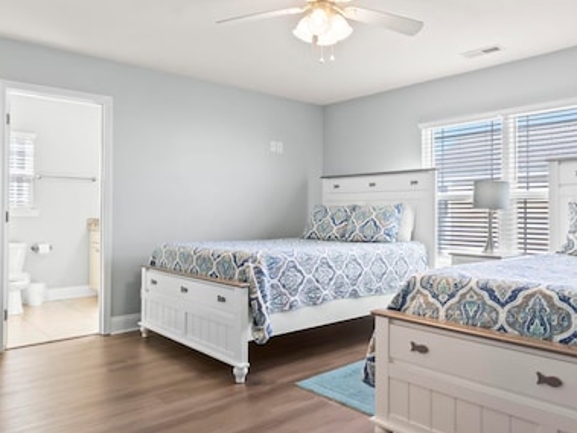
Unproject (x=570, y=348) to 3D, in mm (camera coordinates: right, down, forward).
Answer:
(958, 449, 1550)

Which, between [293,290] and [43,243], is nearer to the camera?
[293,290]

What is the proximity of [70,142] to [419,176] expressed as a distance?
431 cm

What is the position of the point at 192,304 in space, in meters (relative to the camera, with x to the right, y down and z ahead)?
(-0.68, 0.64, 3.72)

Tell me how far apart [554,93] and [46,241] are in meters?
5.75

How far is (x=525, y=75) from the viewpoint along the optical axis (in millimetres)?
3948

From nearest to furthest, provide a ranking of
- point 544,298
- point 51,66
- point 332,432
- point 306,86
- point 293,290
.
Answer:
point 544,298 < point 332,432 < point 293,290 < point 51,66 < point 306,86

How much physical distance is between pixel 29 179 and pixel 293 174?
304 centimetres

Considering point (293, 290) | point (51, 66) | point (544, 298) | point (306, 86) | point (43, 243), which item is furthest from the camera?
point (43, 243)

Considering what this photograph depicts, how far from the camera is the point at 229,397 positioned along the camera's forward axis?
295 centimetres

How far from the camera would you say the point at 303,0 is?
9.88ft

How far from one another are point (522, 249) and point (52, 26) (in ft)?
13.2

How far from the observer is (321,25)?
8.84ft

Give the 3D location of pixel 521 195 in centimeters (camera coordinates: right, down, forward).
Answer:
(203, -18, 402)

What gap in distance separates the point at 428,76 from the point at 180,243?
276cm

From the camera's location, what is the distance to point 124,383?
10.7ft

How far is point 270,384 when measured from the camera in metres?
3.14

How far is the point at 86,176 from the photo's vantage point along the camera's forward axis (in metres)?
6.55

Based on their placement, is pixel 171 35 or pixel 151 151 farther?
pixel 151 151

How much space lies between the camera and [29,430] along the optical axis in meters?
2.61

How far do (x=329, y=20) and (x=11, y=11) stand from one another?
85.7 inches

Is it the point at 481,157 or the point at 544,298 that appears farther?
the point at 481,157

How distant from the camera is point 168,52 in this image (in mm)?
4229
